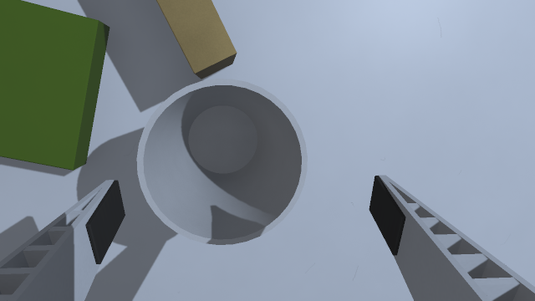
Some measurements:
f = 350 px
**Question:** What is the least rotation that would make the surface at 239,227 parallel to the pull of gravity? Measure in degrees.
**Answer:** 7

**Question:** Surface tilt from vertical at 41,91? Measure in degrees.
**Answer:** 90

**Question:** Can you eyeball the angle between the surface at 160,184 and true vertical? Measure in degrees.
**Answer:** 7

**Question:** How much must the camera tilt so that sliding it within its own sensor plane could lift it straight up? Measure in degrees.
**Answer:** 78

